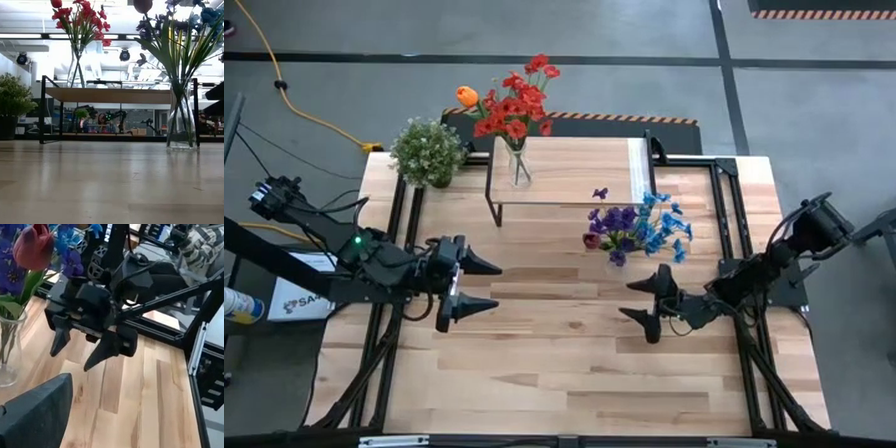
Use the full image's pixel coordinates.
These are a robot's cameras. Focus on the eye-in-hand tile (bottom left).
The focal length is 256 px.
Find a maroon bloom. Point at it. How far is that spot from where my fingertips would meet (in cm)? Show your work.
Where the fingertips would meet: pixel (156, 388), depth ≈ 11.0 cm
Maroon bloom: pixel (34, 244), depth ≈ 26.8 cm
Ahead = object depth − fingertip depth = 26.8 − 11.0 = 15.8 cm
Right of the fingertips ≈ -11.5 cm
Down from the fingertips ≈ -12.5 cm
Distance = √(ahead² + right² + down²) = √(15.8² + (-11.5)² + (-12.5)²) = 23.2 cm
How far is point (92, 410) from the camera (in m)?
0.483
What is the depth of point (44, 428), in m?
0.080
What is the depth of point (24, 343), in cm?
54.8
